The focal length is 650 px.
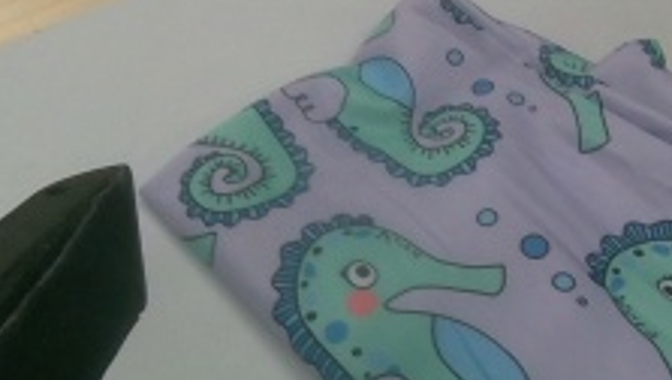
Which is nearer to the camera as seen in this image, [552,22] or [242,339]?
[242,339]

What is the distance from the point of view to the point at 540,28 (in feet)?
0.943

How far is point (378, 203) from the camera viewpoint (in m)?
0.204

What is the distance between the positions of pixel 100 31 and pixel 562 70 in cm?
19.8

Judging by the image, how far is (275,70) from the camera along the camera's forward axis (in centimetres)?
26.8

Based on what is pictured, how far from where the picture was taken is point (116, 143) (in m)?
0.241

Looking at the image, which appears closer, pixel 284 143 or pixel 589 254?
pixel 589 254

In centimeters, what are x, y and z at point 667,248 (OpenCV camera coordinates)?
(9.5, 1.7, 18.4)

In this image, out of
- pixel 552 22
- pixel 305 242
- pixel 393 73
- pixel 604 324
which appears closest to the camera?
pixel 604 324

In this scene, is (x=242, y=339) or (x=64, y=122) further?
(x=64, y=122)

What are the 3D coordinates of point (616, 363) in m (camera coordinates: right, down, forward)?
(0.069, 0.042, 0.160)

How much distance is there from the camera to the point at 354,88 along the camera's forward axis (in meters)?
0.242

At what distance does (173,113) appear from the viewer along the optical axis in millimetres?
252

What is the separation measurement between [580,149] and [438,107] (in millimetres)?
52

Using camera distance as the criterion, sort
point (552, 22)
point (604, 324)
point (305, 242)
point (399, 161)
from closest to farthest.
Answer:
1. point (604, 324)
2. point (305, 242)
3. point (399, 161)
4. point (552, 22)

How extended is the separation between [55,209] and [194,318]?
11.5 centimetres

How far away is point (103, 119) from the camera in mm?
250

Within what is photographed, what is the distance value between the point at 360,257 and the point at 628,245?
0.254 feet

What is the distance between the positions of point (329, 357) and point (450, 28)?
13.6 cm

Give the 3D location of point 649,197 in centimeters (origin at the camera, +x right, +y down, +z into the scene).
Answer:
(9.6, 0.2, 19.4)

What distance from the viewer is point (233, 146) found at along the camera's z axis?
221 millimetres

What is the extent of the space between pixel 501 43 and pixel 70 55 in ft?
0.587

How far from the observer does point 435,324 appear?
0.173m
